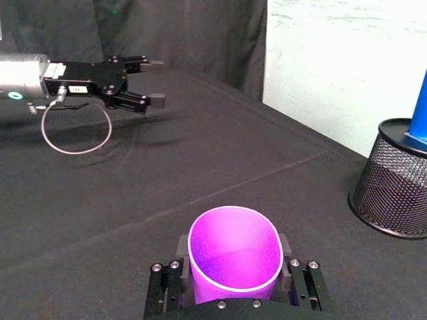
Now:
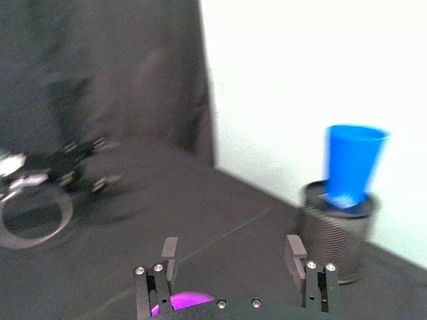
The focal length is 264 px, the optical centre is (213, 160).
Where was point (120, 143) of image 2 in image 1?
[165, 73]
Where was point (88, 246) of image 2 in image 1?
[129, 165]
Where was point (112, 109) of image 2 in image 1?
[158, 35]
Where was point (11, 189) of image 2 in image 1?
[56, 96]
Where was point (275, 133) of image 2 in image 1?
[336, 75]
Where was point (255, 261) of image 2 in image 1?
[304, 201]
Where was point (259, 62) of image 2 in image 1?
out of view
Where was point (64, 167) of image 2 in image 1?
[108, 79]
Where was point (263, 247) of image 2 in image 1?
[314, 188]
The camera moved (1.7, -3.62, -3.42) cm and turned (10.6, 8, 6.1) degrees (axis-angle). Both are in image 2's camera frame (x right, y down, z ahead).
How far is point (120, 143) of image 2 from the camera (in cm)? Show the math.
Match in image 1: (165, 73)
Lens distortion: small
Corrected for the turn = (165, 73) rotated by (-10.6, -8, -6.1) degrees = (122, 130)
Disparity in y = 130 - 143 = -13 px
Pixels from centre = 130 - 160 = -30 px
Depth = (focal length · move down - pixels from centre · move ahead) / disparity = (264 · (-3.62) - (-30) · (-3.42)) / (-13) = (-955.68 - 102.6) / (-13) = -1058.28 / (-13) = 81.4 cm
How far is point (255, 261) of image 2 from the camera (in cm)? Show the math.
Match in image 1: (304, 201)
Lens distortion: small
Corrected for the turn = (304, 201) rotated by (-10.6, -8, -6.1) degrees = (274, 242)
Disparity in x = 274 - 255 = 19 px
Pixels from centre = 274 - 213 = 61 px
Depth = (focal length · move right - pixels from centre · move ahead) / disparity = (264 · 1.7 - 61 · (-3.42)) / 19 = (448.8 - (-208.62)) / 19 = 657.42 / 19 = 34.6 cm
